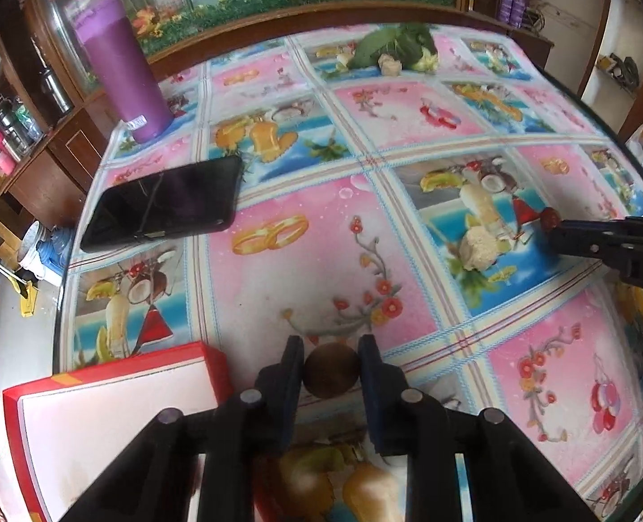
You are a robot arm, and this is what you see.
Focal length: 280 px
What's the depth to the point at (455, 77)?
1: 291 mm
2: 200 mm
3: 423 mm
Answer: 1
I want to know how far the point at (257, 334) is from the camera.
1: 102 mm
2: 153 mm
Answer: 2
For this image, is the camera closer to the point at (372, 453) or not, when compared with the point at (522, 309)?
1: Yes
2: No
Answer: 1
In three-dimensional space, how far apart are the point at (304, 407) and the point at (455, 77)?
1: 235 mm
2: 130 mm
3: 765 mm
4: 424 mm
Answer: 4
